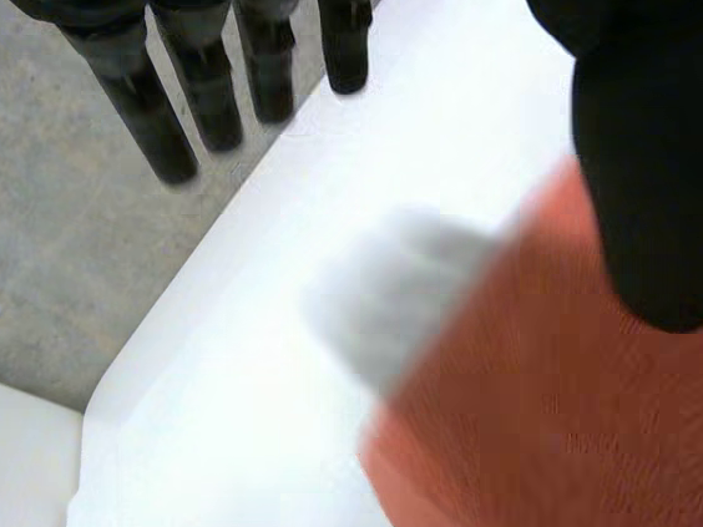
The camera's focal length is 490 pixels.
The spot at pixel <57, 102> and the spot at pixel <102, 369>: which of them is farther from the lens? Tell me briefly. The spot at pixel <102, 369> is further.
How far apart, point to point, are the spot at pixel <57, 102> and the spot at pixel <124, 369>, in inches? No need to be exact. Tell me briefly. Somewhere around 11 inches.
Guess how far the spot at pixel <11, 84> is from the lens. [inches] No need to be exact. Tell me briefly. The spot at pixel <11, 84> sits about 19 inches away.
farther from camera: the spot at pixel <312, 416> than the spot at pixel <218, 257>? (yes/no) No.
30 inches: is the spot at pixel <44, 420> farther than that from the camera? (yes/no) No.
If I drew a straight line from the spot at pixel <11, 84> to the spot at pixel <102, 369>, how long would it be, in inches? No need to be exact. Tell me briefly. The distance is about 12 inches.
